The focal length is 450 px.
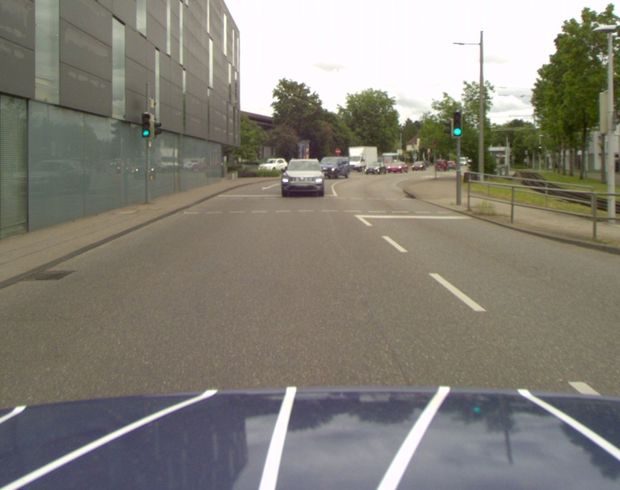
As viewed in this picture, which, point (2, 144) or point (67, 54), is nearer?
point (2, 144)

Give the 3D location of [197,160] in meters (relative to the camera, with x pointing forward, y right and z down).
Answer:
(24.20, -6.29, -4.67)

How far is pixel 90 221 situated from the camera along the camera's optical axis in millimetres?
12217

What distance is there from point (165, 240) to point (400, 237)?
16.3ft

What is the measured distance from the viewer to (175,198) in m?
18.9

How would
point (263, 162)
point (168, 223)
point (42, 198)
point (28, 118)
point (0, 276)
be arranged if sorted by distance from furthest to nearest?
1. point (263, 162)
2. point (168, 223)
3. point (42, 198)
4. point (28, 118)
5. point (0, 276)

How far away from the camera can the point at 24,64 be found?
8780 millimetres

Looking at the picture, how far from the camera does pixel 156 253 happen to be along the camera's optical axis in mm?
8548

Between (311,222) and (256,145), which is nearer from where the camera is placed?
(311,222)

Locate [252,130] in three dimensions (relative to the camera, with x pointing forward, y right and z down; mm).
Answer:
(50201, -6817, -13205)

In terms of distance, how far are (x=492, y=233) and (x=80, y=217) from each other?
10163 mm

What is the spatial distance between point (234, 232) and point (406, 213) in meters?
4.81

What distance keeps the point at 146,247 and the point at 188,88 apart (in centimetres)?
1457

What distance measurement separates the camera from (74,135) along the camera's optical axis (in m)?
11.4

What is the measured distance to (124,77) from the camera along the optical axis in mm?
13864

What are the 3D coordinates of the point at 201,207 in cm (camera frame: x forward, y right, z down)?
(1613, -396, -139)

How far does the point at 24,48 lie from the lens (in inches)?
343

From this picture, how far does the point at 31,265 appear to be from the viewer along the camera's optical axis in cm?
748

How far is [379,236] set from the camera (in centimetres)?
888

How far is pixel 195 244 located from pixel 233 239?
835mm

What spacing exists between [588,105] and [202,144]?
2704 cm

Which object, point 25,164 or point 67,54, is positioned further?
point 67,54

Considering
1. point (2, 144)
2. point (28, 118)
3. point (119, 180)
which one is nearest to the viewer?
point (2, 144)
